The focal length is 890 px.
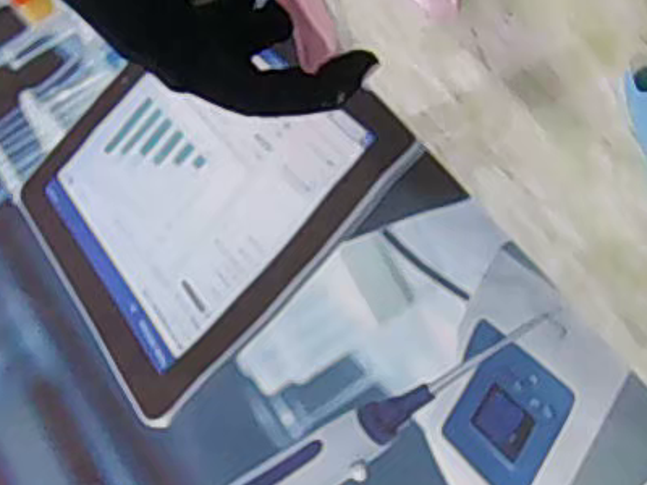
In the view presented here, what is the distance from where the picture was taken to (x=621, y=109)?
0.393 meters

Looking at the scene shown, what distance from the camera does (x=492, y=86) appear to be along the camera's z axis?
524 mm

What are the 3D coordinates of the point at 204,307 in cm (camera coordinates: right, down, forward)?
(-11.9, 6.5, 86.9)

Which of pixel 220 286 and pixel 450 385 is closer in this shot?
pixel 450 385

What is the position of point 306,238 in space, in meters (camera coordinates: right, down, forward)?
(-0.018, -0.002, 0.877)

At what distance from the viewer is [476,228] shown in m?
0.827

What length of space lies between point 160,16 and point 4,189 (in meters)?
0.736

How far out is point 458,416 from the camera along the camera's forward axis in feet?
2.404

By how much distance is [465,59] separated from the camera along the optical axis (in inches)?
21.10

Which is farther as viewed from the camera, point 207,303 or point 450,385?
point 207,303

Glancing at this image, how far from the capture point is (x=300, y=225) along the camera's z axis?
2.906ft

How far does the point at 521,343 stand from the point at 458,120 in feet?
0.717

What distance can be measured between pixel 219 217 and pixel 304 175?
98 millimetres

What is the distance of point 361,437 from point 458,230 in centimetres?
21.5

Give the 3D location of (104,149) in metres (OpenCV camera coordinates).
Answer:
(-0.255, -0.105, 1.029)

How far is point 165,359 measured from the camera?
85.0 cm

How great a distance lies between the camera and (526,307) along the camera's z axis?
0.771 m

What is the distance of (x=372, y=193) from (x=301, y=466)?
0.282m

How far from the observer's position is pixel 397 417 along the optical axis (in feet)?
2.448

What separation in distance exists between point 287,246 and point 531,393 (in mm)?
282
